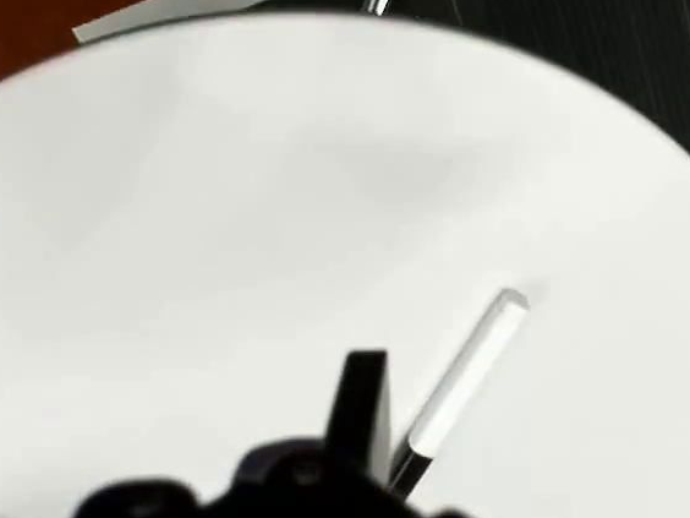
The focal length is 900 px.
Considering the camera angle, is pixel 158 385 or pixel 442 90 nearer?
pixel 442 90

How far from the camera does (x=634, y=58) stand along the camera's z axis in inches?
50.00

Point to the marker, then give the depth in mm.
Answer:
(471, 372), 498 mm

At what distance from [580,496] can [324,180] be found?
0.275 meters

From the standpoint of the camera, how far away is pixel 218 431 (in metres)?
0.518

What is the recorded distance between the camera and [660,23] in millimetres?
1250

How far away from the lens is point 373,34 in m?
0.424

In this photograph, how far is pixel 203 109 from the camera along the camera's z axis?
17.11 inches

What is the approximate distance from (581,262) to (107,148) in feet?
0.823

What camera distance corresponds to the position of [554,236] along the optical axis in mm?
477

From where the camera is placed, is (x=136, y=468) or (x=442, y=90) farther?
(x=136, y=468)

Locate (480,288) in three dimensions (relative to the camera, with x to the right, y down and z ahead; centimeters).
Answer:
(7.5, 1.6, 48.7)

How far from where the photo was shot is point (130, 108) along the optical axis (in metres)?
0.433

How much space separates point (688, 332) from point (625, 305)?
0.048m

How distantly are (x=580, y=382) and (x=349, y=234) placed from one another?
0.171m

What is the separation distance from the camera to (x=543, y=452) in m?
0.544

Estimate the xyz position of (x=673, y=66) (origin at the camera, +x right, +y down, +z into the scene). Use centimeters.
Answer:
(48.2, -28.3, 127.7)

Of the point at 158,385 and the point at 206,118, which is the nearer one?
the point at 206,118
